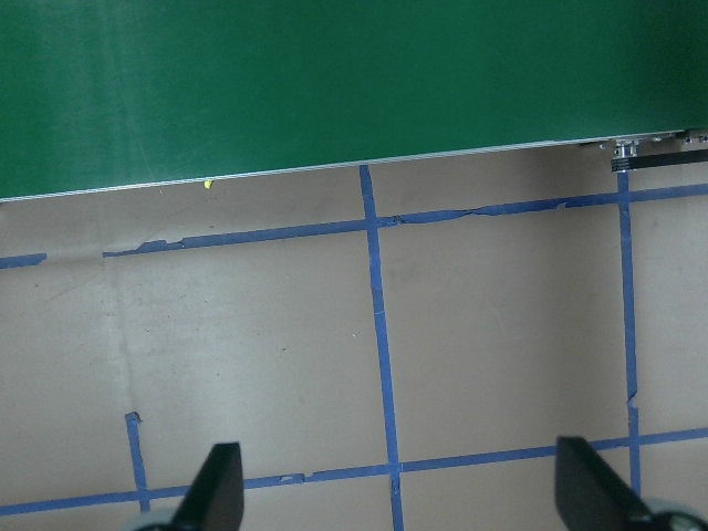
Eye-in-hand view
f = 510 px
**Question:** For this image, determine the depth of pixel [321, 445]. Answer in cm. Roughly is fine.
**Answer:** The depth is 50 centimetres.

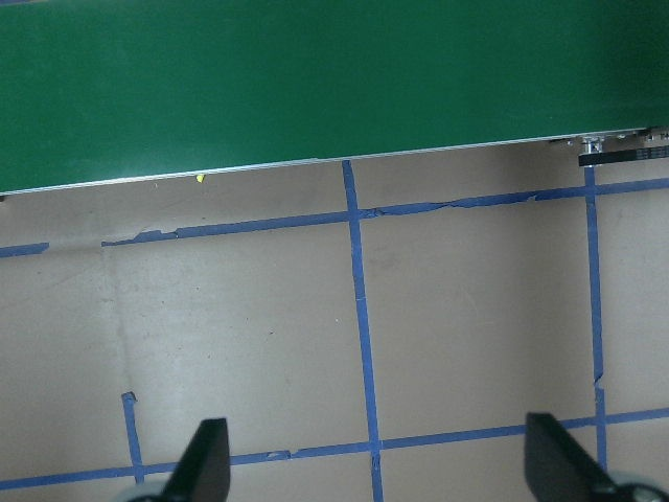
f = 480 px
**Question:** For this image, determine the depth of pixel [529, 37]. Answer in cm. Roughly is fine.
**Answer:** The depth is 40 centimetres.

